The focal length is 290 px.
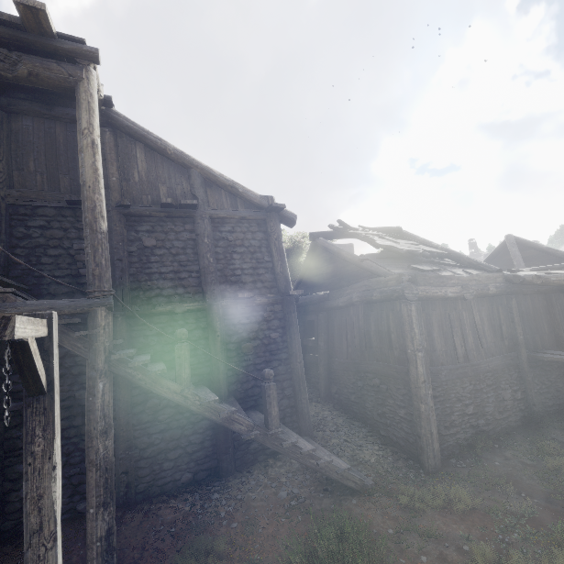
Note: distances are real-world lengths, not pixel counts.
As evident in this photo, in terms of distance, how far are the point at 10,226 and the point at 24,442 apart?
6.35 m

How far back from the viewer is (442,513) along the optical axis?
6.46 metres

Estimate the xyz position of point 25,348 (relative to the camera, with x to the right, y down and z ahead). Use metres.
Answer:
(-2.42, 0.63, 2.73)

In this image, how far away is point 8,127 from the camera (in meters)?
7.40

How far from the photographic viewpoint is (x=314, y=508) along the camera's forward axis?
6.81 m

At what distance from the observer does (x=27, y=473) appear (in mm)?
3085

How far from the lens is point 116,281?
772 centimetres

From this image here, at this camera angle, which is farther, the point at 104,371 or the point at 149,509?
the point at 149,509

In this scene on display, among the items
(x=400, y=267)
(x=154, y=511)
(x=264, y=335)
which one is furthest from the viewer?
(x=400, y=267)

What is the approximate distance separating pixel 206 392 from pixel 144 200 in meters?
5.72

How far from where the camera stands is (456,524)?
6138 millimetres

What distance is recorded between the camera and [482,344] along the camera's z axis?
9.76 meters

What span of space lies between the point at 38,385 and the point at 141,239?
584 centimetres

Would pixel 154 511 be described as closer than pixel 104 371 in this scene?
No

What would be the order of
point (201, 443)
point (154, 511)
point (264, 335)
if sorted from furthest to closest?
point (264, 335) > point (201, 443) > point (154, 511)

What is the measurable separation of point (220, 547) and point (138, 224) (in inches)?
311

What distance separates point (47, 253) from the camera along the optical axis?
23.9 ft

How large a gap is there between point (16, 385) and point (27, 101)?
7188mm

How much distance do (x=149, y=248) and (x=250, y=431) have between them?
559 centimetres

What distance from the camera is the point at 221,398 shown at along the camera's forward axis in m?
8.20

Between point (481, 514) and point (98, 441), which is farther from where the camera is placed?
point (481, 514)

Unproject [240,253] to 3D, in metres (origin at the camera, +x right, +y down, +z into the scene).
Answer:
(-1.33, -0.92, 9.39)

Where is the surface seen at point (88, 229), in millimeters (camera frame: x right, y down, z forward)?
(-3869, -1047, 5812)
